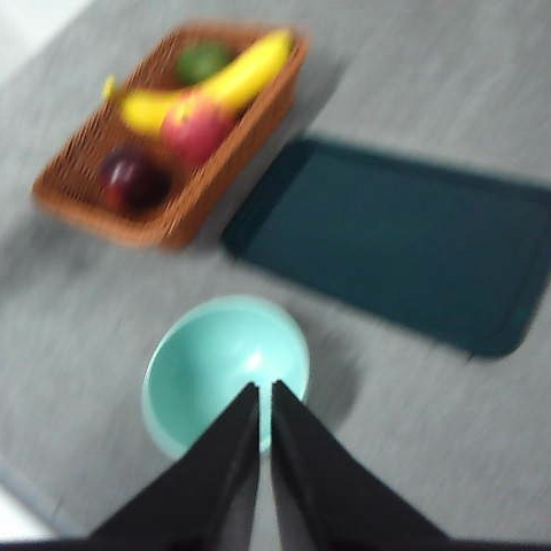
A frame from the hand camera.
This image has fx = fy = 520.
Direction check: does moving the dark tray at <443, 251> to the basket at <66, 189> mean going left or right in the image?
left
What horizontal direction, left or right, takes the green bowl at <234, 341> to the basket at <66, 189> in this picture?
left
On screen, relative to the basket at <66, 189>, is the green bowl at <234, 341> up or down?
down
